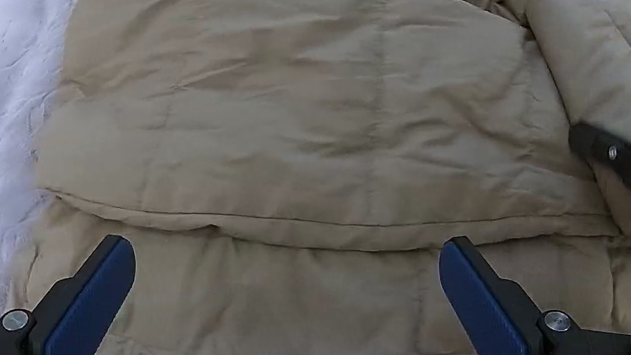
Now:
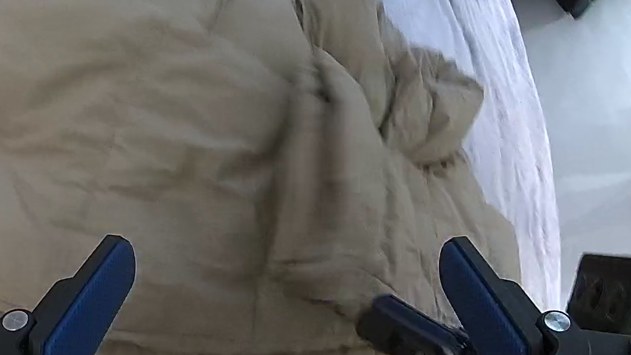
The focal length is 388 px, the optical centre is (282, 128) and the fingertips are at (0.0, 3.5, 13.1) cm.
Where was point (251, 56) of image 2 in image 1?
out of view
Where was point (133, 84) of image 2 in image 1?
[196, 3]
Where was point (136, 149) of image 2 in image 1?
[208, 49]
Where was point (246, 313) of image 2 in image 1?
[358, 183]
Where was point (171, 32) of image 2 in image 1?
out of view
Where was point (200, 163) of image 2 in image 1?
[273, 43]
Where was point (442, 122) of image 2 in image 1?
out of view
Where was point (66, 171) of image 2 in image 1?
[152, 87]
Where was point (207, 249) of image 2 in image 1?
[297, 120]
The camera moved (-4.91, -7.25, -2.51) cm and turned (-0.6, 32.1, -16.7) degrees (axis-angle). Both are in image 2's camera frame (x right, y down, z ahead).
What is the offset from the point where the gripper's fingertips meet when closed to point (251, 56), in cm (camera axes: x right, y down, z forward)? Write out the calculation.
Same point in image 1: out of view, so can't triangulate
Depth ≈ 21.7 cm
Right of the camera = (x − centre x) × depth / focal length = (251 − 282) × 21.7 / 388 = -1.7 cm
Down from the camera = (y − centre y) × depth / focal length = (56 − 128) × 21.7 / 388 = -4.0 cm
From the fingertips = (right, down, depth) − fingertips = (-1.7, -4.0, 21.7) − (0.0, 3.5, 13.1) = (-1.7, -7.5, 8.6) cm
Is that point where the fingertips would close? no
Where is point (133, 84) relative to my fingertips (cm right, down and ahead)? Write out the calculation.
Same point in image 1: (196, 3)
Lens distortion: small
With the camera's turn undone = (196, 3) rotated by (0.6, -32.1, 16.7) degrees = (-33, -107)
Disparity in y = -107 − 84 = -191 px
Pixels from centre = -107 − 128 = -235 px
Depth = (focal length × move down − pixels from centre × move ahead) / disparity = (388 × (-7.25) − (-235) × (-2.51)) / (-191) = (-2813 − 589.85) / (-191) = -3402.85 / (-191) = 17.8 cm
Right of the camera ≈ -7.3 cm
Down from the camera ≈ -2.1 cm
From the fingertips = (right, down, depth) − fingertips = (-7.3, -2.1, 17.8) − (0.0, 3.5, 13.1) = (-7.3, -5.6, 4.7) cm
Is that point where the fingertips would close? no
